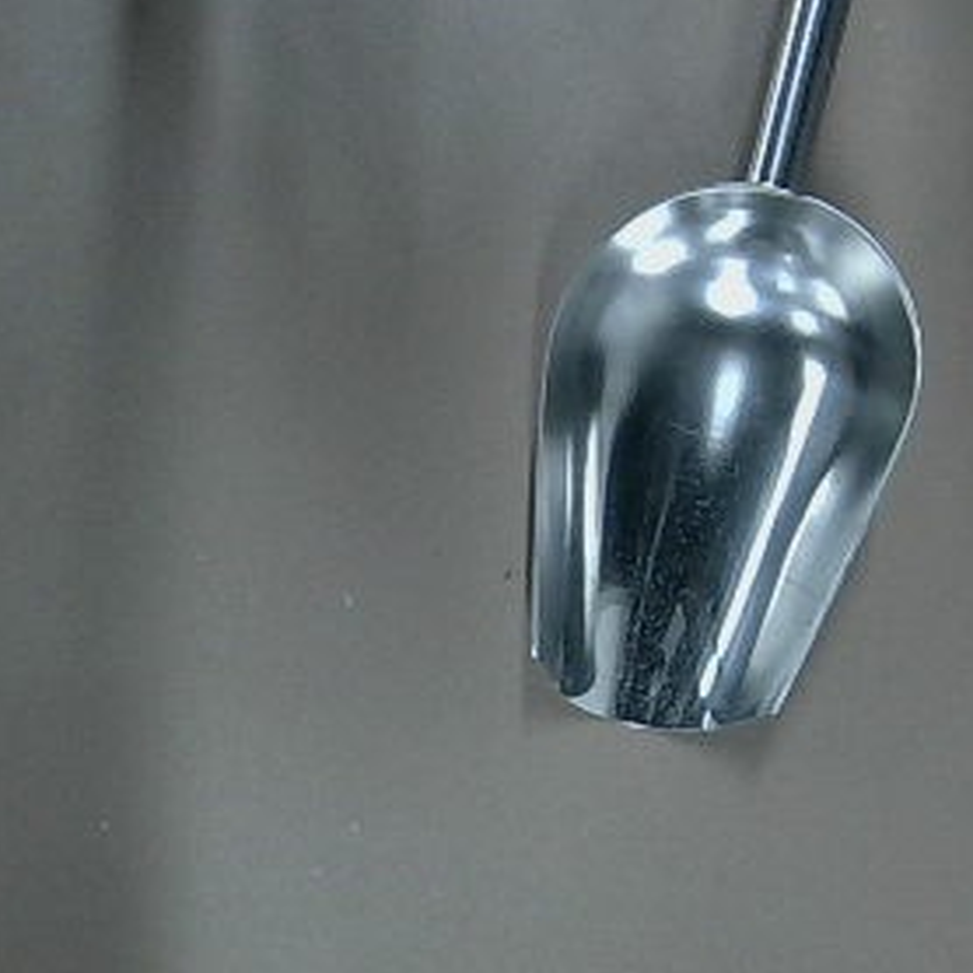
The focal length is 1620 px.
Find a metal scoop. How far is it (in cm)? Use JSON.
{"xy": [733, 341], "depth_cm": 42.8}
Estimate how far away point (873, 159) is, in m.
0.465
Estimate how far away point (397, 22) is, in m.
0.465
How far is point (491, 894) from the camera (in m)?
0.455
